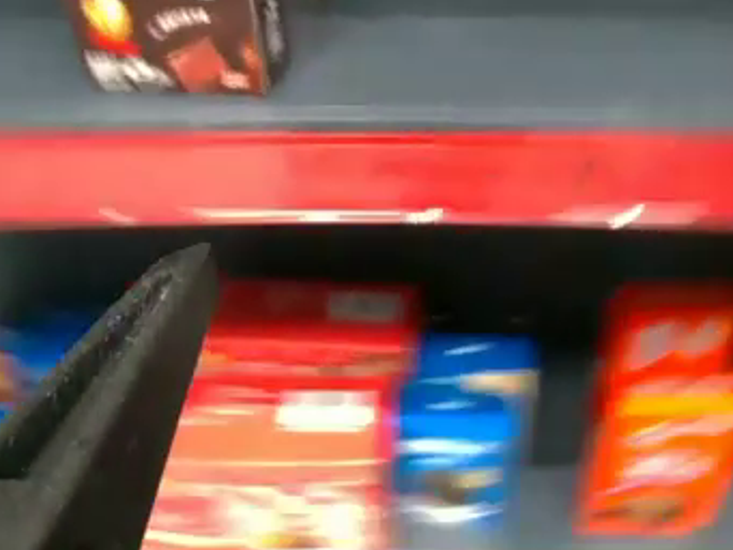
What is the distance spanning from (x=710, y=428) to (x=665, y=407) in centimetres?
4.4

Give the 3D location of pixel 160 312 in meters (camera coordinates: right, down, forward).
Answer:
(-0.031, 0.006, 0.108)

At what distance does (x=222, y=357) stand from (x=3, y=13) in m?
0.303

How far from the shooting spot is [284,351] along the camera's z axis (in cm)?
61.6

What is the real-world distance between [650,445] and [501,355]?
0.144 metres

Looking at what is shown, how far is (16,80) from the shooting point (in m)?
0.379

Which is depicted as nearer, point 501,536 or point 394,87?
point 394,87

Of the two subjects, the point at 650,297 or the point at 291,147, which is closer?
the point at 291,147

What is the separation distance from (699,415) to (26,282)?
686 millimetres

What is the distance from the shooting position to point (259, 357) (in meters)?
0.623

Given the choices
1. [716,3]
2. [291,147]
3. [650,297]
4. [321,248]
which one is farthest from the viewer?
[321,248]

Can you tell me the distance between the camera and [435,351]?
61.6cm

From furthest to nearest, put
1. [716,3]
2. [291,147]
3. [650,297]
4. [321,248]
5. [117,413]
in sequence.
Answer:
[321,248]
[650,297]
[716,3]
[291,147]
[117,413]

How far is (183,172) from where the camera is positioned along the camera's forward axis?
13.38 inches

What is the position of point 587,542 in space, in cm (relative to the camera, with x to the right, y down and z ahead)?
(20.3, 24.5, 61.2)

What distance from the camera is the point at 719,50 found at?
0.373m

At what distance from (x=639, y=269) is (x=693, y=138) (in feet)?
1.341

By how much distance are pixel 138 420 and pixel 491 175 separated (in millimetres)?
255

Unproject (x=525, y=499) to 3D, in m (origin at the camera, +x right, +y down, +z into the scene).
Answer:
(0.153, 0.215, 0.648)

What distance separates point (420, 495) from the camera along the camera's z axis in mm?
607

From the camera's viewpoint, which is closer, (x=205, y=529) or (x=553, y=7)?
(x=553, y=7)

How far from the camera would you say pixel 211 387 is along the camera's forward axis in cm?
57.7

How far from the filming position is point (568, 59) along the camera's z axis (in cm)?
37.0
